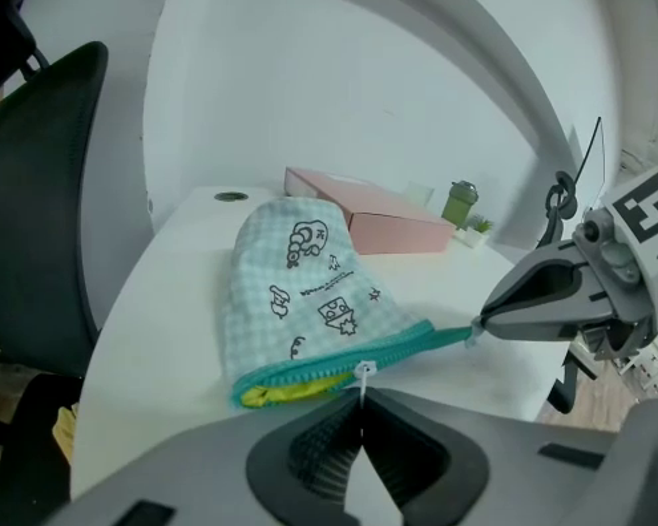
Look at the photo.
**Question:** Tell me how far into the scene the pouch seen at (303, 283) sits, measured from the camera.
Options: 9.2 cm | 16.5 cm | 29.5 cm
**Answer:** 16.5 cm

**Question:** Compute the norm of the vector from pixel (496, 226) to the pouch seen at (303, 283).
Options: 147.5 cm | 68.0 cm
**Answer:** 147.5 cm

**Question:** Kindly provide the distance between pixel (299, 275) and pixel (509, 401).
Options: 10.4 cm | 42.8 cm | 21.1 cm
**Answer:** 21.1 cm

**Question:** depth of pixel (350, 140)
Options: 57.7 cm | 34.7 cm
**Answer:** 57.7 cm

**Question:** Compute the depth of pixel (299, 275) in camera coordinates.
Options: 5.8 cm | 28.0 cm | 16.6 cm | 9.8 cm
**Answer:** 16.6 cm

**Question:** From the camera, how far is pixel (496, 226)?
Options: 271.0 cm | 107.2 cm | 170.4 cm
**Answer:** 107.2 cm

**Question:** Looking at this photo, what's the depth of pixel (509, 401)?
Options: 10.1 cm | 18.0 cm | 5.7 cm
**Answer:** 10.1 cm

